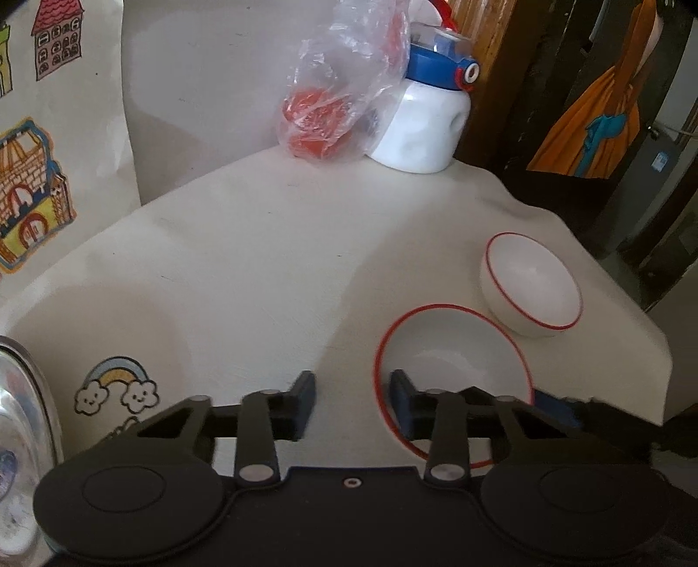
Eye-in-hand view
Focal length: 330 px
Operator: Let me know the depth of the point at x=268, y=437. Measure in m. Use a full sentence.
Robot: The point at x=268, y=437 sits 0.073 m from the camera.
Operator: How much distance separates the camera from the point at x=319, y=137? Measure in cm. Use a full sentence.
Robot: The distance from the camera to the point at x=319, y=137 is 26.2 cm.
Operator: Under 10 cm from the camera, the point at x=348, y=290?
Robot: No.
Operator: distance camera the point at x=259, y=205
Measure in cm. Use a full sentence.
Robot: The depth of the point at x=259, y=205 is 24.9 cm.
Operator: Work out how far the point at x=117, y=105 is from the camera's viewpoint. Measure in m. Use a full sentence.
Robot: The point at x=117, y=105 has a depth from the camera of 0.157 m.
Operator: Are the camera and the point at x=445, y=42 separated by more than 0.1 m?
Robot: Yes.
